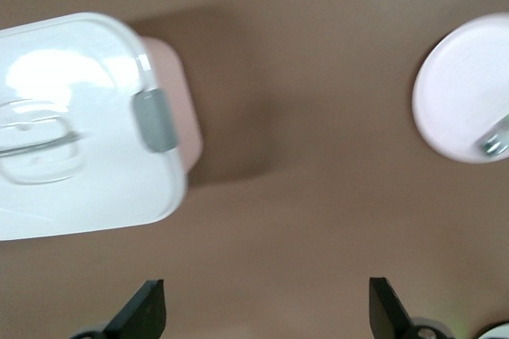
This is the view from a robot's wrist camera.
**If a gripper is opened to exactly fit the plate @ (x=502, y=63) and then used on the grey latch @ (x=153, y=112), would the opening be too wide or too narrow?**
Too wide

**If arms enter from the left and right edges of the photo and the nearer arm always does the grasp, should the left arm take the grey latch?**
Yes

**At the same distance, could all of the grey latch be captured in a frame sized to just contain the plate @ (x=502, y=63)?**
Yes

**If a hand at the photo's centre retreats from the grey latch, does it go left or right?**
Right

